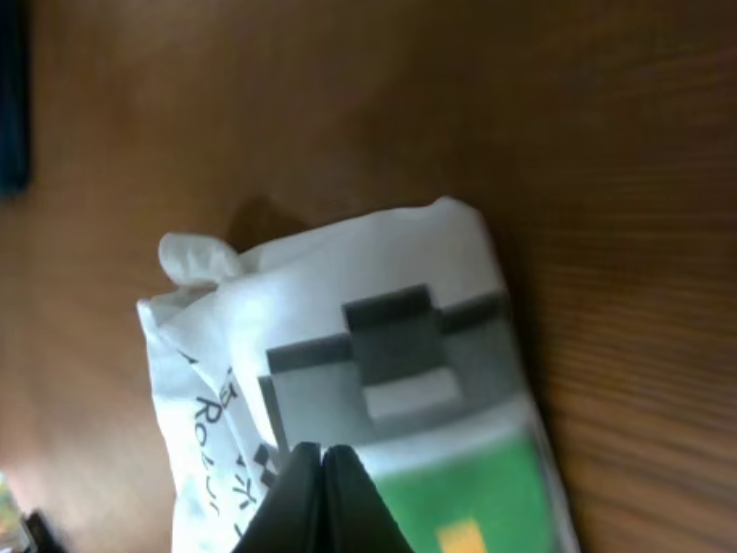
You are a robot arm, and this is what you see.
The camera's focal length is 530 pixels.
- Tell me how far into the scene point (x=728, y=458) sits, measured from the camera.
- 117 millimeters
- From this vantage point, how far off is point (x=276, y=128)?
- 219 millimeters
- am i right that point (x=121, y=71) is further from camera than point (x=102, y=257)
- No
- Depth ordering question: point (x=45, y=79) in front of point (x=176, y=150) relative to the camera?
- No
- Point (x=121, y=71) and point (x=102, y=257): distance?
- 139 millimeters
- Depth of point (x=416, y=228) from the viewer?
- 135 millimeters
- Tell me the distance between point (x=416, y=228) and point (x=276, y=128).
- 111 millimeters
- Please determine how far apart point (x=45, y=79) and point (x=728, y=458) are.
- 558 millimeters
